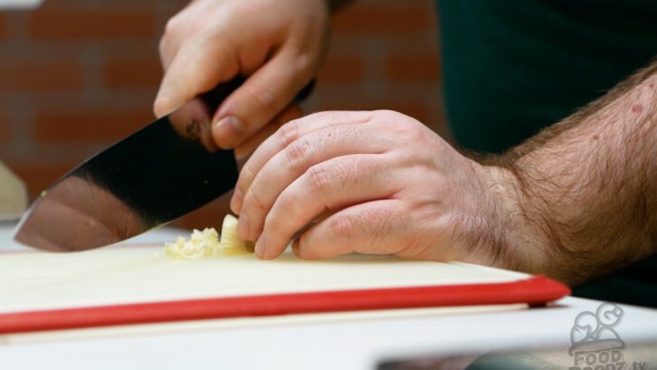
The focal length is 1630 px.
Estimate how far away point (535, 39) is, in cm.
151.7
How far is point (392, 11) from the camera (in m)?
2.50
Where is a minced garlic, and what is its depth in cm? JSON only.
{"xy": [210, 242], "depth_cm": 113.8}
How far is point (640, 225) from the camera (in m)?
1.13
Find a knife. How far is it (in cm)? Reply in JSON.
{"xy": [136, 180], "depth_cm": 120.9}
